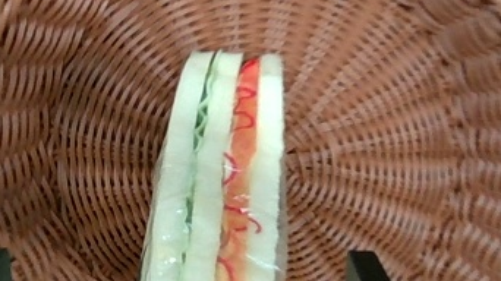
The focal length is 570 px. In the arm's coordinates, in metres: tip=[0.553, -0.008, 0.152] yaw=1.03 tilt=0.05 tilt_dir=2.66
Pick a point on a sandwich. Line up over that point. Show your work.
Sandwich: pixel (213, 223)
Going straight down, the gripper lands at: (195, 186)
Gap right in the image ≈ 0.007 m
Gap up in the image ≈ -0.012 m
Image right, in the arm's axes = (cos(yaw), sin(yaw)) = (cos(1.03), sin(1.03)) = (0.515, 0.857)
Image up, in the arm's axes = (-sin(yaw), cos(yaw)) = (-0.857, 0.515)
Move = gap right × image right + gap up × image up = 0.007 × (0.515, 0.857) + (-0.012) × (-0.857, 0.515) = (0.014, 0.000) m
New position = tip + move = (0.553, -0.008) + (0.014, 0.000) = (0.567, -0.008) m
Distance to move = √(0.014² + 0.000²) = 0.014 m
Lined up already (within 0.02 m)? 0.014 < 0.02, so yes
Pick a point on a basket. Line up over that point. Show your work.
Basket: pixel (413, 72)
Going straight down, the gripper lands at: (195, 186)
Gap right in the image ≈ 0.110 m
Gap up in the image ≈ 0.039 m
Image right, in the arm's axes = (cos(yaw), sin(yaw)) = (cos(1.03), sin(1.03)) = (0.515, 0.857)
Image up, in the arm's axes = (-sin(yaw), cos(yaw)) = (-0.857, 0.515)
Move = gap right × image right + gap up × image up = 0.110 × (0.515, 0.857) + 0.039 × (-0.857, 0.515) = (0.023, 0.114) m
New position = tip + move = (0.553, -0.008) + (0.023, 0.114) = (0.576, 0.106) m
Distance to move = √(0.023² + 0.114²) = 0.116 m
Lined up already (within 0.02 m)? 0.116 ≥ 0.02, so no
